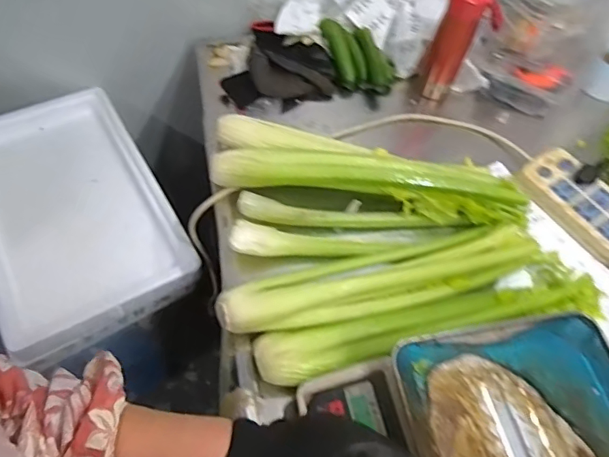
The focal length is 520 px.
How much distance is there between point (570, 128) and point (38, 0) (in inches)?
42.73

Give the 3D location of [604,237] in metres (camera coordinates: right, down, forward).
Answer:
(0.418, 0.012, 0.754)

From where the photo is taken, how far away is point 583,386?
566 mm

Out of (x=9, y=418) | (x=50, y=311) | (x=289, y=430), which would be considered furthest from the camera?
(x=50, y=311)

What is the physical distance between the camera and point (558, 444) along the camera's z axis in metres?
0.530

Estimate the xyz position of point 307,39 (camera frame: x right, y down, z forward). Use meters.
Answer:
(0.004, -0.334, 0.895)

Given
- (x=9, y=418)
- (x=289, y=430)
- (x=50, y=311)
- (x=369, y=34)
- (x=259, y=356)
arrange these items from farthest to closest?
(x=369, y=34) → (x=50, y=311) → (x=259, y=356) → (x=289, y=430) → (x=9, y=418)

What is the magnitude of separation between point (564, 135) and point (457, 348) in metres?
0.651

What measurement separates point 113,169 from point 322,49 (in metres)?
0.443

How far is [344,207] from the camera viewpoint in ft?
2.494

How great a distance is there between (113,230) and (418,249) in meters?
0.520

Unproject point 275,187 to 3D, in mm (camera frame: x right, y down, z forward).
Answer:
(-43, -59, 738)

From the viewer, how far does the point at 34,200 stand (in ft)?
2.909

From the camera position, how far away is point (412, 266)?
0.665 metres

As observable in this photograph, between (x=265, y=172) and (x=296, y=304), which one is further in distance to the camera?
(x=265, y=172)

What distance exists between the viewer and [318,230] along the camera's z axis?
29.29 inches

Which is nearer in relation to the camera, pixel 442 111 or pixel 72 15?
pixel 442 111

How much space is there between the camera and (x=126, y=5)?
3.664ft

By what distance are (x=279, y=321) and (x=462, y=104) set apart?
57.1 cm

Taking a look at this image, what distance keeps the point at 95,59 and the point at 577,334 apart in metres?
1.105

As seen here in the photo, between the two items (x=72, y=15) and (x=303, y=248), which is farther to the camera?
(x=72, y=15)

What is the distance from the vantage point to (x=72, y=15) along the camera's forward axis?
1066 millimetres

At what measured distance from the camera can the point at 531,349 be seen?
0.584 meters
